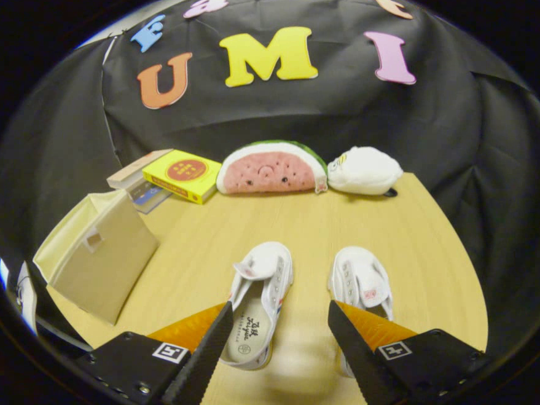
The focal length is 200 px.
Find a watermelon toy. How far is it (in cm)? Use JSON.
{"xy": [270, 169], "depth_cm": 48.6}
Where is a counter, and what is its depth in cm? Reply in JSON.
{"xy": [285, 225], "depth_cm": 43.3}
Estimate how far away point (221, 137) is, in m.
0.73
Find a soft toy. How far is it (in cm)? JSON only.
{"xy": [365, 171], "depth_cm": 44.4}
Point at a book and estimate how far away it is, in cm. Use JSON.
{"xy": [181, 174], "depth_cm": 53.9}
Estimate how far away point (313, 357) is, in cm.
18.2
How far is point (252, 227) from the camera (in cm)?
43.8
